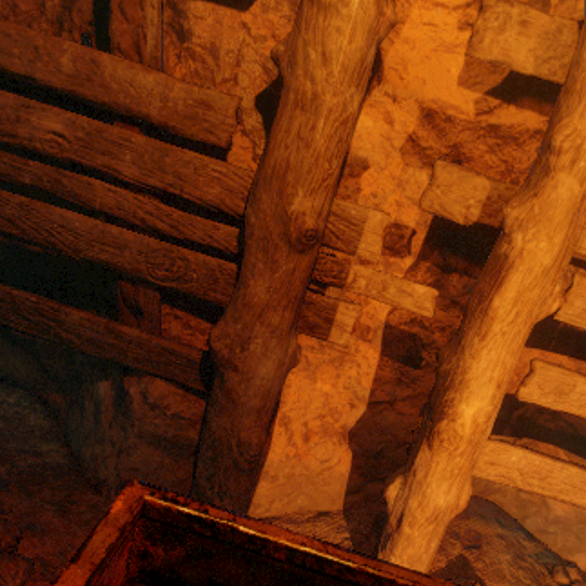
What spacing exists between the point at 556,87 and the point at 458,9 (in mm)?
620

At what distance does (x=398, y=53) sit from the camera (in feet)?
9.45

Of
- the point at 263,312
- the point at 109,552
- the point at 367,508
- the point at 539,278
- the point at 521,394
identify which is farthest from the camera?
the point at 367,508

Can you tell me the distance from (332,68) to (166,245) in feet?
4.15

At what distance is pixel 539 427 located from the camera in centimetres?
386

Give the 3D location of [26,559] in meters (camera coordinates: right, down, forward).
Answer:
(-1.27, 1.29, 2.80)

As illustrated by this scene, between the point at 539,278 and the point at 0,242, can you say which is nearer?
the point at 539,278

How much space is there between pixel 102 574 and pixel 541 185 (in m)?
2.17

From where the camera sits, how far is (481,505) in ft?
13.2

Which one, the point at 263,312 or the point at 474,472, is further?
the point at 474,472

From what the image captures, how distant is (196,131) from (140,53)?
0.45m

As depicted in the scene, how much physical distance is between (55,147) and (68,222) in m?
0.37

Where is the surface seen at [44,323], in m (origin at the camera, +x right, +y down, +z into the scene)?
(-1.38, 0.19, 3.38)

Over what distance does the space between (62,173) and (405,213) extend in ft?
5.95

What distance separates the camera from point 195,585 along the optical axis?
140 cm

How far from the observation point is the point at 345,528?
365 cm

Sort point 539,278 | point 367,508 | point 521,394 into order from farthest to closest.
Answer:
point 367,508 → point 521,394 → point 539,278

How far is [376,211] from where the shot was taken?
2.87 m

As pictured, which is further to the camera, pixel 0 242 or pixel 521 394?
pixel 0 242

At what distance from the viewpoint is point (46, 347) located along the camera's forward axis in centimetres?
408

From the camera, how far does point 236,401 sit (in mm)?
2988

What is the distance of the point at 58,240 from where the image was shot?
323cm

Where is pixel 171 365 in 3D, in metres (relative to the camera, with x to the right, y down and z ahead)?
(-0.67, 0.42, 3.31)
